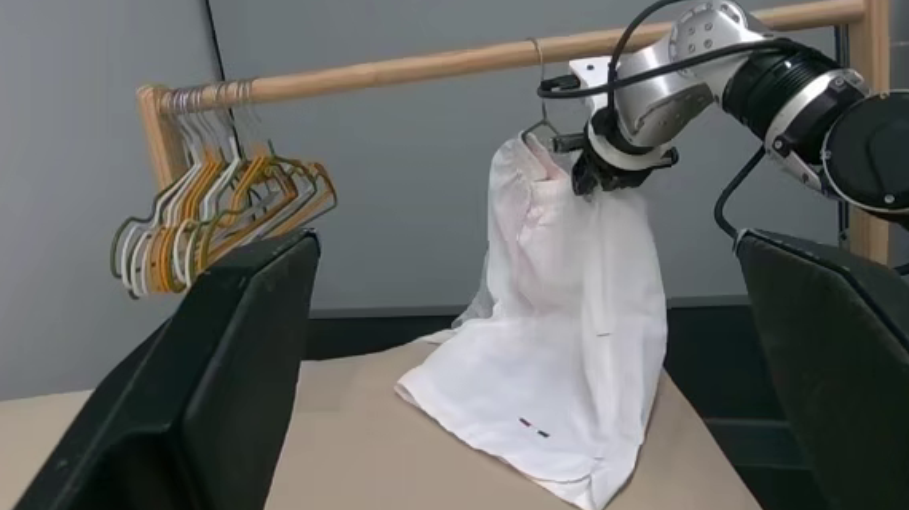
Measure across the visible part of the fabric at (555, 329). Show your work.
True span ≈ 24.7 cm
Endpoints: (501, 458), (615, 191)
Span in pixels = √((615 - 501)² + (458 - 191)²) = 290 px
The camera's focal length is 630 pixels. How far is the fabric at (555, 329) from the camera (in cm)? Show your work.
Distance from the camera = focal length × true span / span in pixels = 630 × 24.7 / 290 = 53.7 cm
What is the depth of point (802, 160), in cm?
37.2
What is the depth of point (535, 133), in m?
0.617
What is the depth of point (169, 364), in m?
0.065
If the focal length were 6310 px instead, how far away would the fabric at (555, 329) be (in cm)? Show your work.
Distance from the camera = focal length × true span / span in pixels = 6310 × 24.7 / 290 = 537.4 cm
